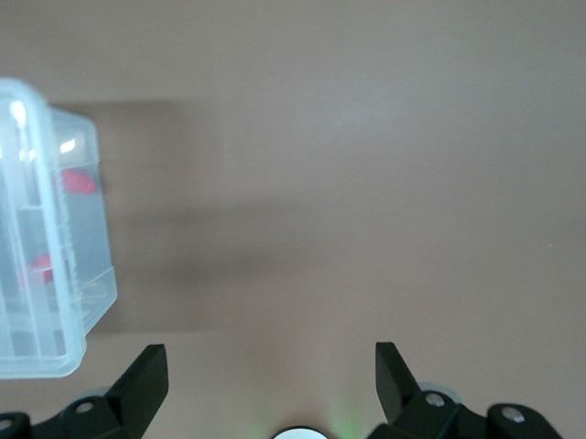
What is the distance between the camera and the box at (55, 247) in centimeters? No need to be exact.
45
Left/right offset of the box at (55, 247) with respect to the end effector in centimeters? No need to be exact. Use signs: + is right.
-29
